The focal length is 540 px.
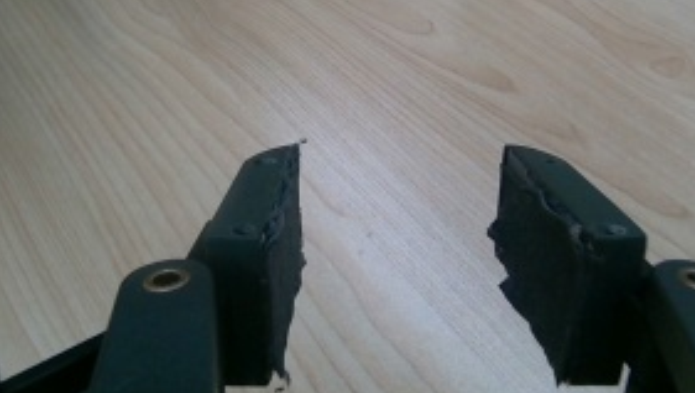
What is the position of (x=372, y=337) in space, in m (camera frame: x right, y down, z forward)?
(0.009, 0.048, 0.186)

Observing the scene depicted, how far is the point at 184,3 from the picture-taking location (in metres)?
0.283

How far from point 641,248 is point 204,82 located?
0.721 ft

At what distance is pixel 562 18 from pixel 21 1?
0.962 ft

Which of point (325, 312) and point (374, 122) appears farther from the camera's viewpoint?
point (374, 122)

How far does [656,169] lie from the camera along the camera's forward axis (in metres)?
0.205

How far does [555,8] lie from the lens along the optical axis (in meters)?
0.251

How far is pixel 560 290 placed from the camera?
0.078 meters

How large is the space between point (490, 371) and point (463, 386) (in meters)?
0.010

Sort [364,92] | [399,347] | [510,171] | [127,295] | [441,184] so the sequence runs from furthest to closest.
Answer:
[364,92], [441,184], [399,347], [510,171], [127,295]

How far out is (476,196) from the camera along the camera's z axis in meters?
0.207

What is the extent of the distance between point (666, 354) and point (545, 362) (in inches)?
4.73

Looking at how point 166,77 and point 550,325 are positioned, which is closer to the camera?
point 550,325

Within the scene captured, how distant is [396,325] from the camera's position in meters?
0.187

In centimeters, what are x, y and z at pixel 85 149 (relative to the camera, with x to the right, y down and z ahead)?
(-11.7, -2.1, 24.1)

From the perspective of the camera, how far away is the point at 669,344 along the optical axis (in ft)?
0.205

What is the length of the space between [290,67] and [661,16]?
0.176 meters

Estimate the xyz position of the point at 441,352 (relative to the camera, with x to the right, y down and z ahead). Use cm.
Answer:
(3.1, 5.1, 18.1)

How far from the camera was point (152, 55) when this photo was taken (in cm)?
26.5

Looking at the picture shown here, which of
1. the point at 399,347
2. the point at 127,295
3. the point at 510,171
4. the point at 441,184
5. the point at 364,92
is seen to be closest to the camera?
the point at 127,295

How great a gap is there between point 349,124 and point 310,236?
0.054 m

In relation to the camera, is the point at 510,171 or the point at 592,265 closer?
the point at 592,265

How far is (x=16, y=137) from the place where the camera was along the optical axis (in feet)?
0.817
